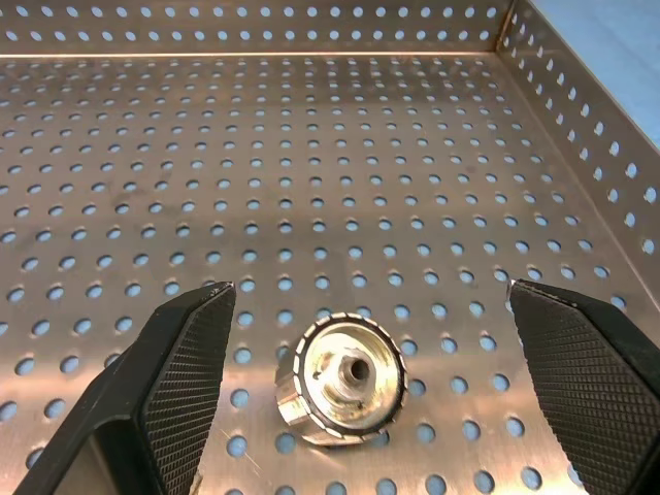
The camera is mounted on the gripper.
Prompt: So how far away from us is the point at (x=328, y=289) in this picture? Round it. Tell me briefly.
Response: The point at (x=328, y=289) is at a depth of 21 cm.

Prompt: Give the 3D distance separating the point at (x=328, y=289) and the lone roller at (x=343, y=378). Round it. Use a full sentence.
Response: The Euclidean distance from the point at (x=328, y=289) to the lone roller at (x=343, y=378) measures 6 cm.

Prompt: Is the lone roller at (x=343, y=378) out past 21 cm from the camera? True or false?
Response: false

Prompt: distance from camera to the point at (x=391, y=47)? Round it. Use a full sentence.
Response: From the look of it, the point at (x=391, y=47) is 34 cm from the camera.

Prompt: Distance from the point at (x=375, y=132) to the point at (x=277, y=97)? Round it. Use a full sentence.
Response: As the crow flies, the point at (x=277, y=97) to the point at (x=375, y=132) is 8 cm.

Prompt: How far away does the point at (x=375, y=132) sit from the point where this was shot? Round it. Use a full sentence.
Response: The point at (x=375, y=132) lies at roughly 29 cm from the camera.

